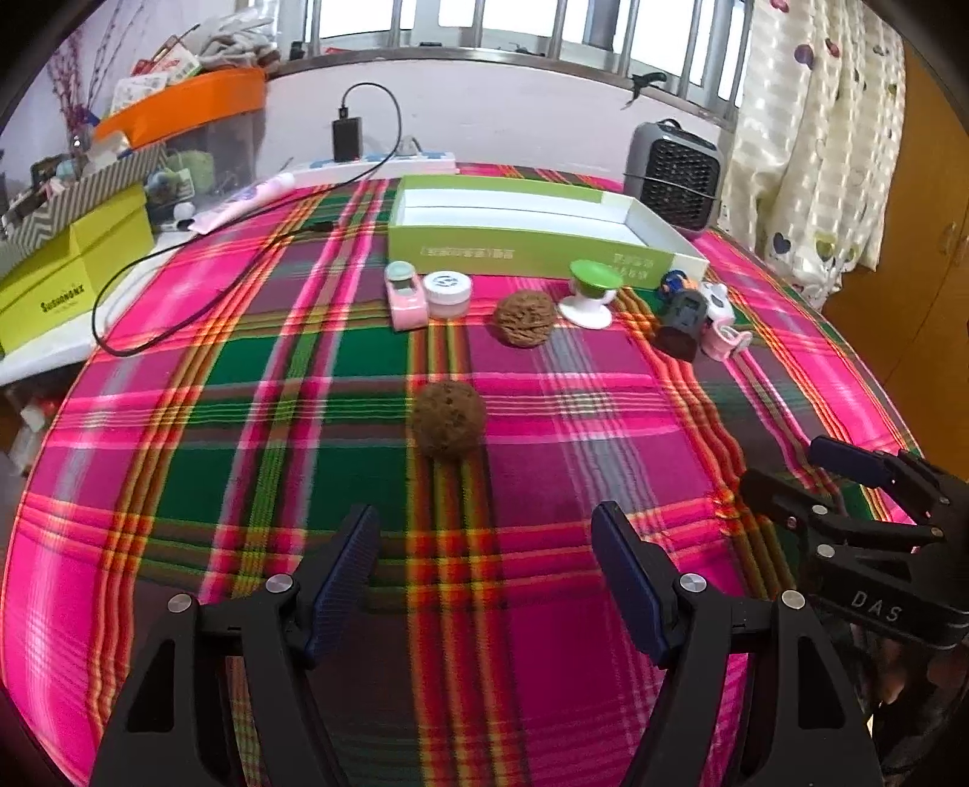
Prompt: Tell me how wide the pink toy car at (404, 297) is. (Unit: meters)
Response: 0.019

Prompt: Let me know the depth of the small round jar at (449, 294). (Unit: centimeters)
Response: 18.6

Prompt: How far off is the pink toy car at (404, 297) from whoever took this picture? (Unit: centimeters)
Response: 17.6

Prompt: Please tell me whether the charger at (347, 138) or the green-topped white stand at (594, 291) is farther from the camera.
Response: charger

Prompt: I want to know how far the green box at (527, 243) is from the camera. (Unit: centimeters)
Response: 21.9

